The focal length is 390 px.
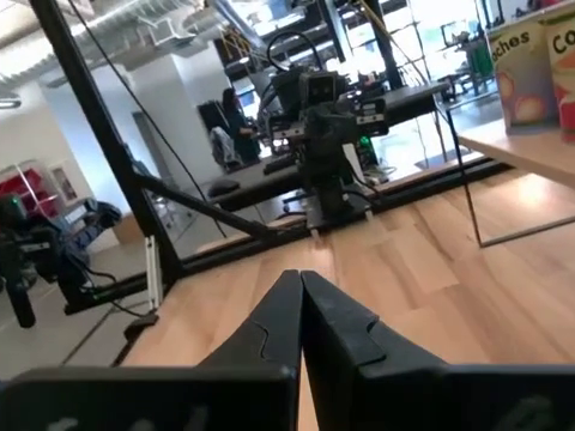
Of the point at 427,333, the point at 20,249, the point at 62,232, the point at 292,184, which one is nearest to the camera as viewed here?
the point at 427,333

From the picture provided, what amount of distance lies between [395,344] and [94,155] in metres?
5.198

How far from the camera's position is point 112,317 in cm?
81.4

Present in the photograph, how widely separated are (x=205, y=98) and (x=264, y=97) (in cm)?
442.1

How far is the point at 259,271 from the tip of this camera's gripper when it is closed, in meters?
0.592

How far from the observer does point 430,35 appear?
3709mm

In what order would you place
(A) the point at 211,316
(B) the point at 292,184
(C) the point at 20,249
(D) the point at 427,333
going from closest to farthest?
(D) the point at 427,333 → (A) the point at 211,316 → (C) the point at 20,249 → (B) the point at 292,184

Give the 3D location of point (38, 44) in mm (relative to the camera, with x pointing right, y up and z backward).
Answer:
(-2646, 1819, -3993)

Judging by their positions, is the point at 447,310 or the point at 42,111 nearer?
the point at 447,310

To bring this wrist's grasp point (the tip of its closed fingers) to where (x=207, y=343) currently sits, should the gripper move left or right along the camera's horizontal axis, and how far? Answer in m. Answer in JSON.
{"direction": "left", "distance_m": 0.113}

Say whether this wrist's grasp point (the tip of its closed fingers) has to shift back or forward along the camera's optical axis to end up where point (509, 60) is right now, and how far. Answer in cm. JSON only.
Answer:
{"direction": "forward", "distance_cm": 24.3}

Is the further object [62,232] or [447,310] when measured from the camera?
[62,232]

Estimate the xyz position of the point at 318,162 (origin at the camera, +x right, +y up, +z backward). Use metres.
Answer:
(0.055, 0.097, -0.718)

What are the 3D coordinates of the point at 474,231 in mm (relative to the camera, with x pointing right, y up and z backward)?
(258, -22, -547)

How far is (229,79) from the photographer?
4.748 meters

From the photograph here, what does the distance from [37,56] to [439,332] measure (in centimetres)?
495.5

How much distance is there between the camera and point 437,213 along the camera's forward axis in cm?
64.8

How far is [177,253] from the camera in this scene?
81.2 cm

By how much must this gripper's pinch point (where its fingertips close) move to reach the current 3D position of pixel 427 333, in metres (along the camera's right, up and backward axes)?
(0.132, -0.097, -0.278)

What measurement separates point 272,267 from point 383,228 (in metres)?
0.203

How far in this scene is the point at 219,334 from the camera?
20.85 inches

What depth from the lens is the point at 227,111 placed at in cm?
470.8

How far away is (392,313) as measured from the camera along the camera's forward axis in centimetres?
43.9

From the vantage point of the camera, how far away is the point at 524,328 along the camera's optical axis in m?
0.350

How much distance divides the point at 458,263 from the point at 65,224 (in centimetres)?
79.5

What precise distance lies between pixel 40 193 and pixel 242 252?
15.512 feet

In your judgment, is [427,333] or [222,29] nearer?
[427,333]
